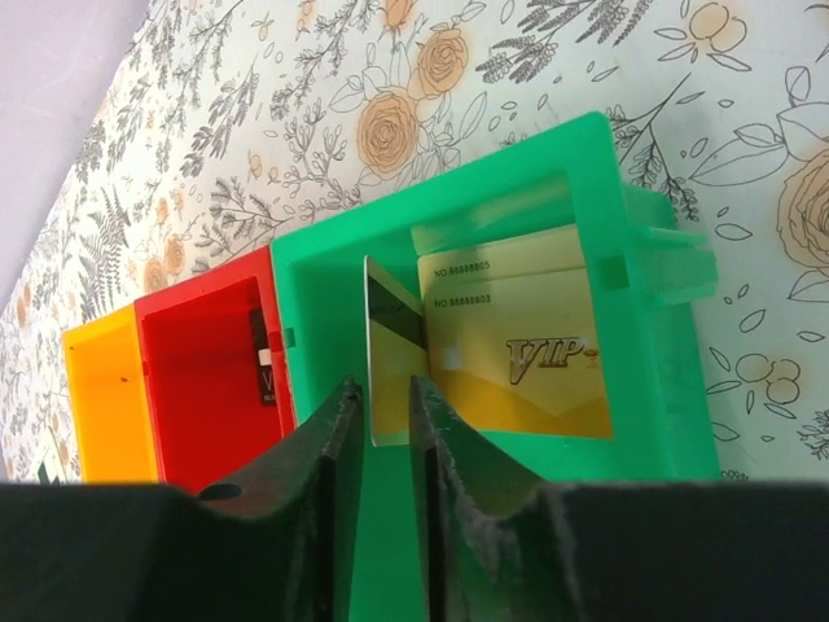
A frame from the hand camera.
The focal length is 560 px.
Direction check: does moving the gold card located at [521, 337] to the striped card located at [391, 337] mean going left or right in the image?
A) right B) left
B) left
Imagine someone sliding the striped card located at [391, 337] over to the green bin located at [663, 428]. Right or left, in the image?
A) right B) left
A) right
Would getting the green bin located at [663, 428] to the striped card located at [391, 337] involve moving it closer to the camera or farther from the camera?
A) farther B) closer
A) farther
hey, quick one: if someone slid the green bin located at [663, 428] over to the gold card located at [521, 337], would it be getting closer to the camera or farther from it?
A) closer B) farther
B) farther
